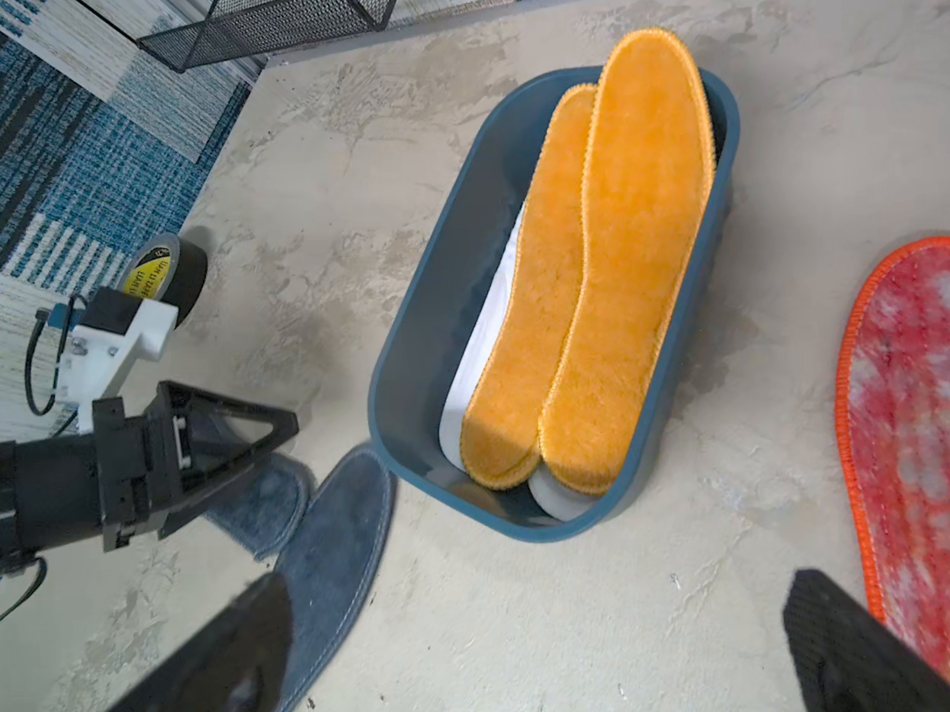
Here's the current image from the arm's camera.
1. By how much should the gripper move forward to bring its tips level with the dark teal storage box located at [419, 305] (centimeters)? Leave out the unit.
22.2
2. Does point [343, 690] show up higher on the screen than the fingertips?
no
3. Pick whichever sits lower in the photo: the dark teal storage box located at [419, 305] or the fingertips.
the fingertips
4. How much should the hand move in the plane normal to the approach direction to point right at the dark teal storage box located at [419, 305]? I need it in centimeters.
7.6 left, 4.7 down
